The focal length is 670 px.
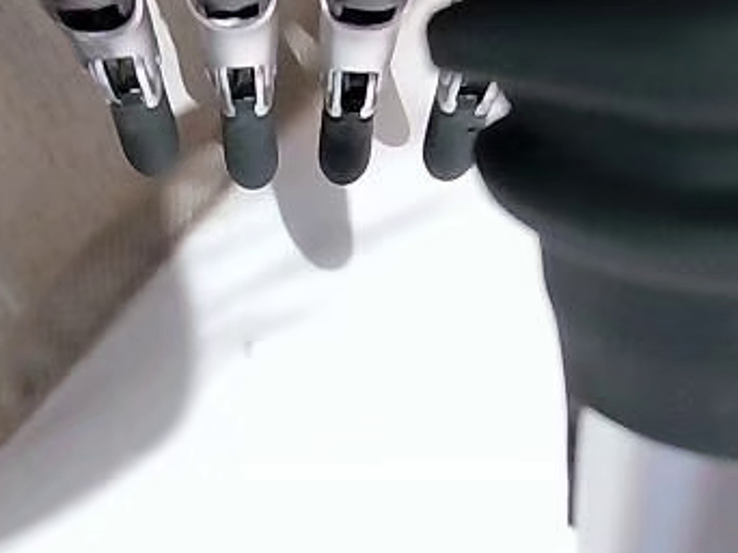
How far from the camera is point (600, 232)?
83 mm

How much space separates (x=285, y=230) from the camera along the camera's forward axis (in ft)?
0.83

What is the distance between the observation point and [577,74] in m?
0.07

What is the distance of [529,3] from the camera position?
7.4 centimetres

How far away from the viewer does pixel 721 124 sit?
0.234 feet

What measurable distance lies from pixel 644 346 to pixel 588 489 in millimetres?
34

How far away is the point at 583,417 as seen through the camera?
10.7 centimetres

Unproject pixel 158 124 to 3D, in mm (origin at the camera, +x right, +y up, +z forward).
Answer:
(-58, 42, 183)

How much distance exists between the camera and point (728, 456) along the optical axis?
0.10m

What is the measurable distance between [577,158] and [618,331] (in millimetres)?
24

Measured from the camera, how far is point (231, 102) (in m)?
0.18

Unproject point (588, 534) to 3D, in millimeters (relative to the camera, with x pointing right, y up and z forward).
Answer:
(39, -47, 126)

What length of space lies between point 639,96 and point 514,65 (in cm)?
1.3

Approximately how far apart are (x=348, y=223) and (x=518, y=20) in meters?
0.18

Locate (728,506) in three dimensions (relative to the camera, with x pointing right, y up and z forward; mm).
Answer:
(50, -33, 102)

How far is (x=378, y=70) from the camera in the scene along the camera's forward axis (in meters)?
0.17
